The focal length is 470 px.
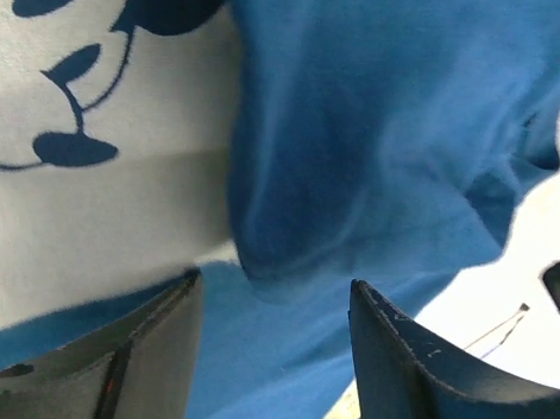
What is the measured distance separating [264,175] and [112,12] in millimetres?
51

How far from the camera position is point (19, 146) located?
0.300 ft

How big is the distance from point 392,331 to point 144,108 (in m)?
0.071

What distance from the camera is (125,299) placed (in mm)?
135

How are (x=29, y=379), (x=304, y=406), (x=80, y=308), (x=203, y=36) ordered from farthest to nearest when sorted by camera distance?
(x=304, y=406), (x=80, y=308), (x=203, y=36), (x=29, y=379)

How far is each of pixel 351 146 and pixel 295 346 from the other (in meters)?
0.120

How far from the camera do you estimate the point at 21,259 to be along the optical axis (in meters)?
0.107

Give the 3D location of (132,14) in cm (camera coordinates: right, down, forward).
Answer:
(-2.7, -3.6, 8.9)

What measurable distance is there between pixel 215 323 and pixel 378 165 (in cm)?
8.2

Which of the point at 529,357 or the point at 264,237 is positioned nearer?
the point at 264,237

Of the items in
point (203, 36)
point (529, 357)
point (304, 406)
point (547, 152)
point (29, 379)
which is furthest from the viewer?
point (529, 357)

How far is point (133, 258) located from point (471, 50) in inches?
4.59

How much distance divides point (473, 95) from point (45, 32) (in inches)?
4.99

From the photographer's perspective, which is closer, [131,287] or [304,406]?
[131,287]

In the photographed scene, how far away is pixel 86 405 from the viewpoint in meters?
0.067

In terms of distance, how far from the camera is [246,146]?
112mm

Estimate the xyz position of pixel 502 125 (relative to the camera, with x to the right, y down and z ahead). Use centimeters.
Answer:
(8.8, -3.3, 18.2)

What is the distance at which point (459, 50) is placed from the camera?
0.138 meters

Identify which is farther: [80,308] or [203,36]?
[80,308]

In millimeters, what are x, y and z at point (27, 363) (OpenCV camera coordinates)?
(-43, 27, 79)

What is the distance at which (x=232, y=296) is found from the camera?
0.164m

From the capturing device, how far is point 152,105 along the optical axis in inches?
4.04

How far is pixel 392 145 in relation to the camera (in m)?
0.136
